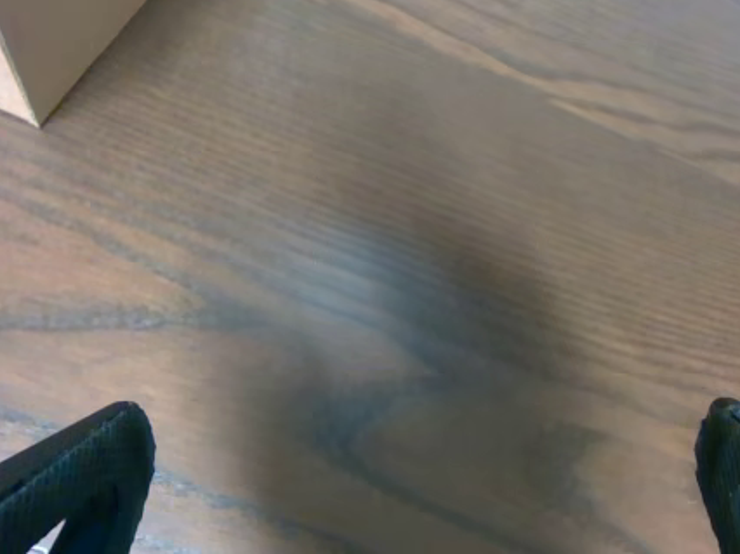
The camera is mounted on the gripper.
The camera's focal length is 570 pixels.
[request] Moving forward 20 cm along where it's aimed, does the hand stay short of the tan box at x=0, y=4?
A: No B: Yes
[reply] A: No
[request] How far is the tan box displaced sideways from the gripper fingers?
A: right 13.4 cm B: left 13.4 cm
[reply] B: left 13.4 cm
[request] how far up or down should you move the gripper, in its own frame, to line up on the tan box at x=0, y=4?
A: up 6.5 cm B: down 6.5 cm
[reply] A: up 6.5 cm
